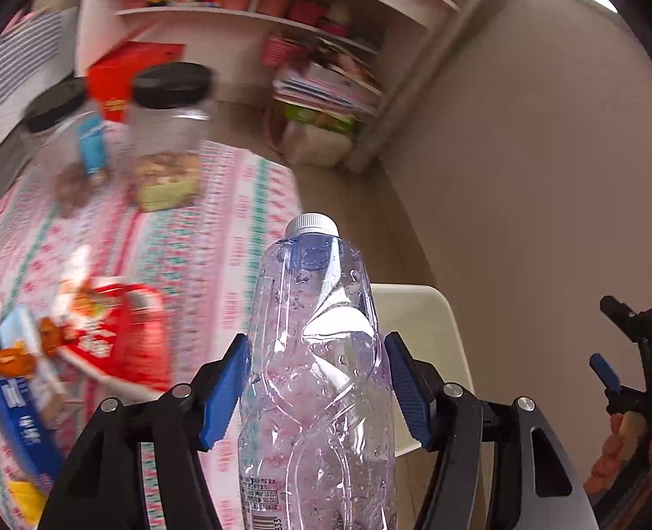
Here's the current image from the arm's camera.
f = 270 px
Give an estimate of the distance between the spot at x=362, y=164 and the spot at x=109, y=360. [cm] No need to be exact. About 91 centimetres
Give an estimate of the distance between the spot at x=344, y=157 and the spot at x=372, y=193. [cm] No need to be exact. About 17 centimetres
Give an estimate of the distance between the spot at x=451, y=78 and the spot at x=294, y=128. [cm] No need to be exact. About 55 centimetres
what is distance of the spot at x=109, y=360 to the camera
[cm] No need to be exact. About 15 centimetres
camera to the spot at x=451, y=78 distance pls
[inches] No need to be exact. About 24 inches
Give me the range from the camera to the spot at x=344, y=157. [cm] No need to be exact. About 88 centimetres
